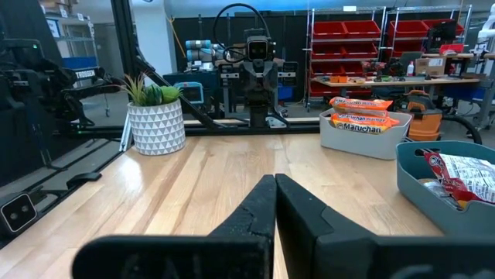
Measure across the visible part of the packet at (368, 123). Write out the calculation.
Real size: about 12.7 cm
Edges: (331, 120), (391, 126)
Apparent size = sqrt((391 - 331)^2 + (126 - 120)^2) = 60 px
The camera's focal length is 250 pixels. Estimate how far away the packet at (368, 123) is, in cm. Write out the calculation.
Depth = focal length * real size / apparent size = 250 * 12.7 / 60 = 52.9 cm
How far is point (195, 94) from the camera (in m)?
2.695
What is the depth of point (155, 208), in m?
0.411
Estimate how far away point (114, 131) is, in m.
0.774
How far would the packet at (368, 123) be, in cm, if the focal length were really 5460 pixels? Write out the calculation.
Depth = focal length * real size / apparent size = 5460 * 12.7 / 60 = 1155.7 cm
